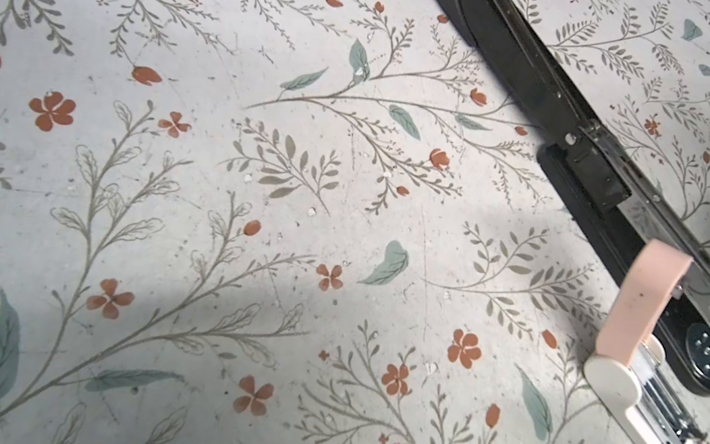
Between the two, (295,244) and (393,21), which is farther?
(393,21)

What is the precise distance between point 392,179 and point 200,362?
11.7 centimetres

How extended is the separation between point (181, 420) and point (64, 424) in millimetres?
36

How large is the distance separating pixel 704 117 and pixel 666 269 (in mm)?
234

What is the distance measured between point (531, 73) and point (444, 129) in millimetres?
59

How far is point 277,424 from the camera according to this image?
171 mm

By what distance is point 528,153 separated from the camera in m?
0.261

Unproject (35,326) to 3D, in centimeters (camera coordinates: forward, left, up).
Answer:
(16.5, 11.0, -3.4)

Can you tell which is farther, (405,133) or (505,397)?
(405,133)

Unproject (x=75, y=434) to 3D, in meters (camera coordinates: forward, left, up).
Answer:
(0.155, 0.092, -0.066)

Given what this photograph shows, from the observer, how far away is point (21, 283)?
0.169m

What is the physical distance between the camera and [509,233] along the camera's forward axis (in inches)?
9.26

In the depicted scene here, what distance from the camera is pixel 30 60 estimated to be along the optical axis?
203 mm

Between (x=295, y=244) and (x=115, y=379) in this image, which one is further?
(x=295, y=244)

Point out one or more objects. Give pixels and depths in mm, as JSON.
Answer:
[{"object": "long black stapler", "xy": [577, 146], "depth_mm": 243}, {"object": "small pink-and-white stapler", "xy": [641, 355], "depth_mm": 201}]

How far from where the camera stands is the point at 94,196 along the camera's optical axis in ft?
0.616

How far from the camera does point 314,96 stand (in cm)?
23.5

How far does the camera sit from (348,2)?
10.56 inches
